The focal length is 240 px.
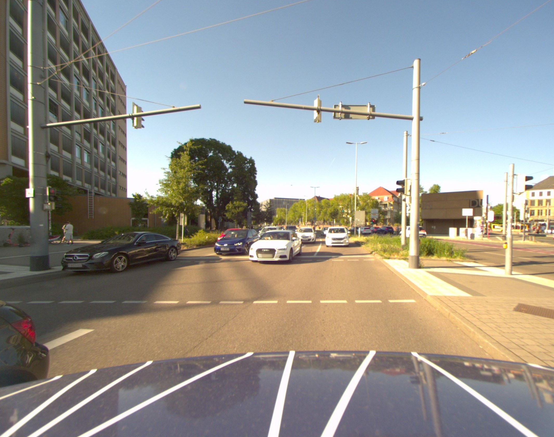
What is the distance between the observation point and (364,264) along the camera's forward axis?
388 inches

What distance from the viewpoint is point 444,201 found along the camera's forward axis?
4056 cm

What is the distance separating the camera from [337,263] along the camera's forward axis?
1031cm

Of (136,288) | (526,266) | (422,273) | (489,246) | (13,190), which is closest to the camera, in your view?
(136,288)

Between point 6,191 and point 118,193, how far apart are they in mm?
36913

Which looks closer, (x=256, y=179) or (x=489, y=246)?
(x=489, y=246)

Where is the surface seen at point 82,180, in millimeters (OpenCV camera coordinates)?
(-32075, -6197, 42321)

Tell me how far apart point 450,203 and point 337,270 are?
4246 centimetres

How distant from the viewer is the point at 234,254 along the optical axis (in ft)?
42.1

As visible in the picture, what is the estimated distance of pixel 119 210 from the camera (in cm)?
3264

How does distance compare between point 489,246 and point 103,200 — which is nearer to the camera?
point 489,246

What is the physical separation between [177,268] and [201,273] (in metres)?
1.86

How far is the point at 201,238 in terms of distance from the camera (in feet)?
69.2

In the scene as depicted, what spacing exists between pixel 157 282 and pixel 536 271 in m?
13.8

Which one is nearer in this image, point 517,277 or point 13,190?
point 517,277

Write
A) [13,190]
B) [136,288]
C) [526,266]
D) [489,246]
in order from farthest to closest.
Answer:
[13,190] > [489,246] > [526,266] > [136,288]

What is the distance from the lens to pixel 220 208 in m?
48.5

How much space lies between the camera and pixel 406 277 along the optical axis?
23.6ft

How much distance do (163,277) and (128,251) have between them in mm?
2057

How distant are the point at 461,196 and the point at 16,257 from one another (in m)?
52.3

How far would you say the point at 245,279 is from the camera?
7673 mm

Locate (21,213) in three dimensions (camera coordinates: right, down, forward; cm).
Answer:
(-2501, -36, 2525)

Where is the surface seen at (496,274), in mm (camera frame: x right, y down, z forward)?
(7806, 1966, 7799)
